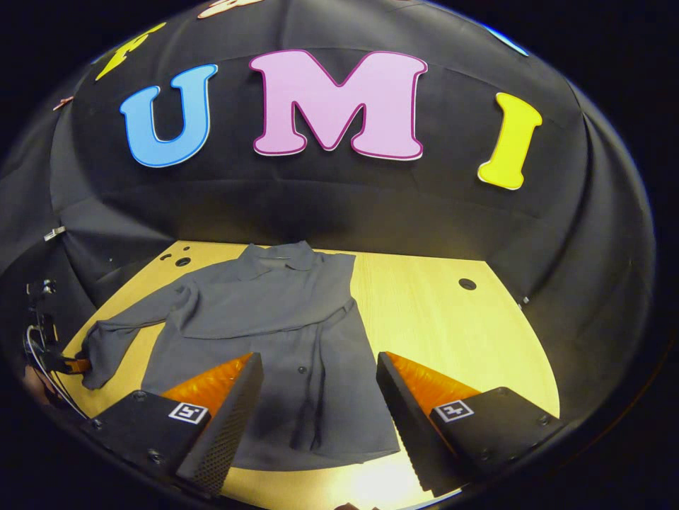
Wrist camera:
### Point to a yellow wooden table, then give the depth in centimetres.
[444, 333], 41.4 centimetres

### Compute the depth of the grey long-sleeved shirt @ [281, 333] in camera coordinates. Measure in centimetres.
39.1 centimetres

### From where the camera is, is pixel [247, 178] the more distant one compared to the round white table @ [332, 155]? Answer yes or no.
I can't tell, because I don't see any round white table.

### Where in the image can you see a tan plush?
I don't see a tan plush.

